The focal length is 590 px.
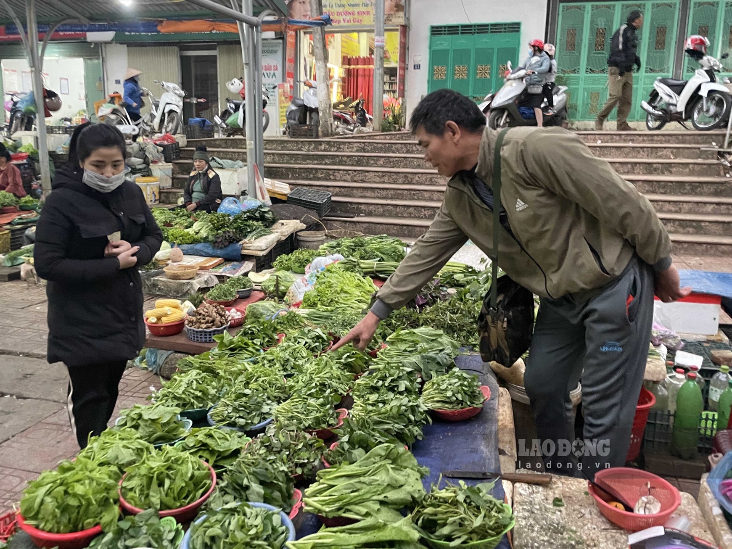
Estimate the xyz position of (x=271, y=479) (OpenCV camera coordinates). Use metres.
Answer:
(-0.32, 0.70, 2.00)

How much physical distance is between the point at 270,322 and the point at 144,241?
3.59 ft

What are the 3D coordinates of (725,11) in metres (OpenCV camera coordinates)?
(8.25, -6.05, 13.59)

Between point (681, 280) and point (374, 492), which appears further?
point (681, 280)

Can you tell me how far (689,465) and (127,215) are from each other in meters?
3.69

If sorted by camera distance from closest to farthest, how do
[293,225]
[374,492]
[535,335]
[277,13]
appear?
[374,492]
[535,335]
[293,225]
[277,13]

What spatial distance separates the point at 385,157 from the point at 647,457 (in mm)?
9149

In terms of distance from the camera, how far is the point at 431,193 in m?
10.8

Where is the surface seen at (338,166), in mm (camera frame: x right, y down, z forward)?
(-580, -2256, 12188)

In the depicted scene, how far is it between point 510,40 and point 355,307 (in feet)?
41.9

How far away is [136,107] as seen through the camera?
1457 centimetres

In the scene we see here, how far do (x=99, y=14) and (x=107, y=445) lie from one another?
57.5ft

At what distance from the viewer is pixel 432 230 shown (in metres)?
3.06

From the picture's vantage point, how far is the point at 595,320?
2547 millimetres

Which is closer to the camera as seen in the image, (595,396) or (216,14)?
(595,396)

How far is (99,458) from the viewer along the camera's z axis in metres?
2.06

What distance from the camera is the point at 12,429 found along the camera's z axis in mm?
4257

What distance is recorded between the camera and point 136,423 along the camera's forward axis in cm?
241

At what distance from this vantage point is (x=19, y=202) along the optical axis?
10125 mm

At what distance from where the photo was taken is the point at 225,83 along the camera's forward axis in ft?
59.1

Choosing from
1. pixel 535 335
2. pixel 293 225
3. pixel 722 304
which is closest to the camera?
pixel 535 335

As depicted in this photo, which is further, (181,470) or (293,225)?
(293,225)

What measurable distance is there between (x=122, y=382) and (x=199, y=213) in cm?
453
